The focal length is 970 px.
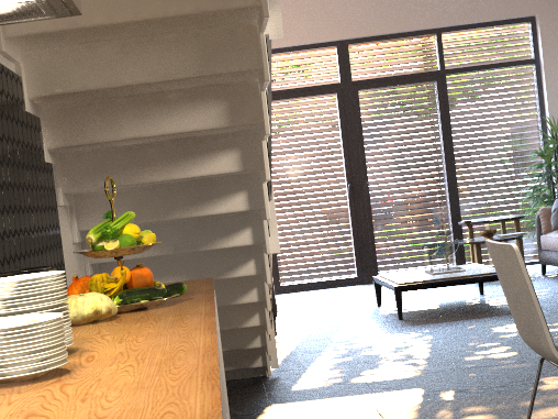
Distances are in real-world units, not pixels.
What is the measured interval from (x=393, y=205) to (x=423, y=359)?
5.49 m

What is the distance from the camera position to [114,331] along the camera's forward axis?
2487 millimetres

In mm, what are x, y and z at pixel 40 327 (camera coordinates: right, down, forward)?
(-455, 224, 1816)

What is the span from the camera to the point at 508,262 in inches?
144

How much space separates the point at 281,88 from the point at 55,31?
8.68 meters

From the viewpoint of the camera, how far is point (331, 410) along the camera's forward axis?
5.26 metres

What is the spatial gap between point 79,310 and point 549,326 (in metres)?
5.32

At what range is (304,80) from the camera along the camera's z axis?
11803 millimetres

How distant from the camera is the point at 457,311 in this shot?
8.59 metres

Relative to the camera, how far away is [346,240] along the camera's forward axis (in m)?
11.8

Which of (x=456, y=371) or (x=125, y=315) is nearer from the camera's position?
(x=125, y=315)

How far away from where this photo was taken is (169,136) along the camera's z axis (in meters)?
3.90

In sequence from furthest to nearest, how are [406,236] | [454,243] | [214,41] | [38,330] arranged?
[406,236]
[454,243]
[214,41]
[38,330]

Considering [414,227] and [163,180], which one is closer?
[163,180]

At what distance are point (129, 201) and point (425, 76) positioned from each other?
8.00m

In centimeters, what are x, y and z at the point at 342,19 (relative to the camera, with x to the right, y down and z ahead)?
(73, -223, 1166)

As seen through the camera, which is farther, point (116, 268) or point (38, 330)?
point (116, 268)

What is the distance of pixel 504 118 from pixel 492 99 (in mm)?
265

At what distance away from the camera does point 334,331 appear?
817cm

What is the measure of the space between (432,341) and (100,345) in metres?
5.20

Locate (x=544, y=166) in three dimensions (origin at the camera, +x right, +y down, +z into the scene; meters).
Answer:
(2.84, -0.45, 10.88)

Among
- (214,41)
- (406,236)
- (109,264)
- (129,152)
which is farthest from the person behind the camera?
(406,236)

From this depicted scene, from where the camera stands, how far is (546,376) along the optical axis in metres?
5.60
